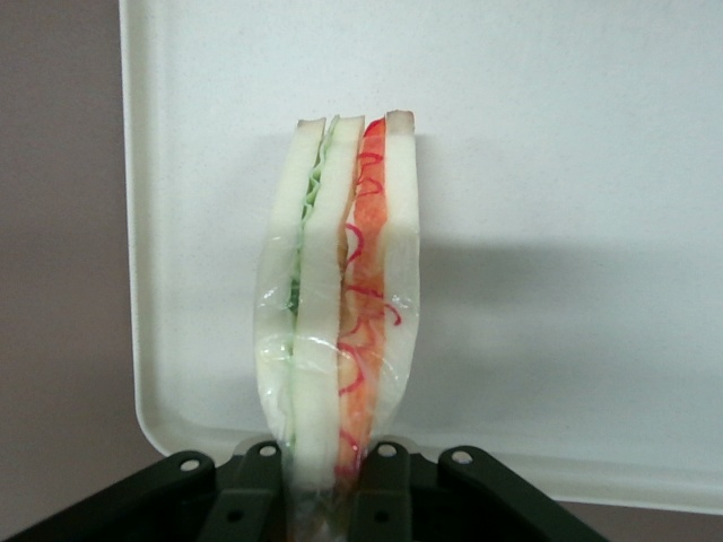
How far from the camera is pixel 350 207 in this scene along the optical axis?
0.154 meters

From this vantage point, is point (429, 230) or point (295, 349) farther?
point (429, 230)

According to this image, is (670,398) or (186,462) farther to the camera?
(670,398)

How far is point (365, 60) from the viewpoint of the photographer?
195mm

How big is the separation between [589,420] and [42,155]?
30.8 centimetres

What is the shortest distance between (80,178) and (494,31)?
0.205 meters

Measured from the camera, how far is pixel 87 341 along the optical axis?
0.231 metres

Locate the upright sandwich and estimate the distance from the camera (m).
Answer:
(339, 304), 0.135 m

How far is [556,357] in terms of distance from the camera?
0.226m

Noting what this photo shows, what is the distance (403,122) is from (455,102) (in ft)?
0.131

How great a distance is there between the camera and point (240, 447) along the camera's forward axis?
0.237 m

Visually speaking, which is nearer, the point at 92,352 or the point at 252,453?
the point at 252,453

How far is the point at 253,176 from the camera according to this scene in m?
0.207

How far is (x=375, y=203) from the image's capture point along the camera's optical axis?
0.152 metres

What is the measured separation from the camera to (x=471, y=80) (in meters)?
0.196

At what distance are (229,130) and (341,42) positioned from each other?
0.211 feet

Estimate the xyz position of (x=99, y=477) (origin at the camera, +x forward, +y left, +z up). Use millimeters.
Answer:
(251, 153, -116)

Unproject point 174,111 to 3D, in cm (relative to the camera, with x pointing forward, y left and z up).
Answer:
(20.1, 8.8, 7.7)
